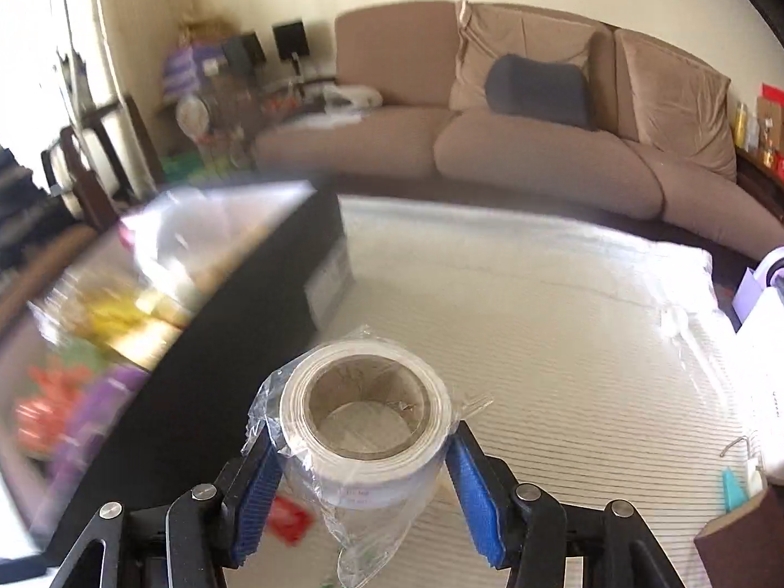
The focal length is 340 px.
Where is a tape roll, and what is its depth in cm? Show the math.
Pixel: (365, 408)
Endpoints: (283, 434), (452, 412)
Span in pixels = √((452 − 283)² + (434 − 412)²) = 170 px
Real span ≈ 5.4 cm
Distance = focal length × real span / span in pixels = 340 × 5.4 / 170 = 10.8 cm
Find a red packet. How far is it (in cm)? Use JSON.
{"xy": [288, 520], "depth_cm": 18.0}
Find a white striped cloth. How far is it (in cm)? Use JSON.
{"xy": [597, 339], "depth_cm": 24.1}
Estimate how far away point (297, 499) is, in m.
0.190
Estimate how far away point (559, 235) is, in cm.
32.4
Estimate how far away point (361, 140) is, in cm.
83.9
